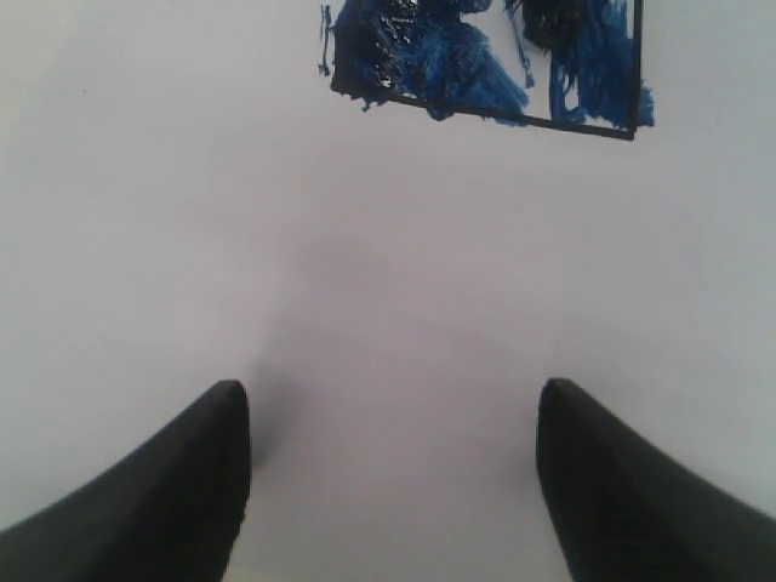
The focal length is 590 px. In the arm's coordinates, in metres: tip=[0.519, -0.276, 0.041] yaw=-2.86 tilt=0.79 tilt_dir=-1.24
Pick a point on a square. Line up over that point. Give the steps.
Square: pixel (485, 60)
Spot straight below the gripper: (395, 430)
Error right in the image ≈ 0.025 m
Error up in the image ≈ 0.099 m
Image right, in the arm's axes = (cos(yaw), sin(yaw)) = (cos(-2.86), sin(-2.86)) = (-0.961, -0.278)
Image up, in the arm's axes = (-sin(yaw), cos(yaw)) = (0.278, -0.961)
Move = error right × image right + error up × image up = 0.025 × (-0.961, -0.278) + 0.099 × (0.278, -0.961) = (0.003, -0.102) m
Goal = tip + move = (0.519, -0.276) + (0.003, -0.102) = (0.522, -0.378) m
Length of the move = √(0.003² + (-0.102)²) = 0.102 m
Lined up before the move (within 0.02 m)? 0.102 ≥ 0.02, so no
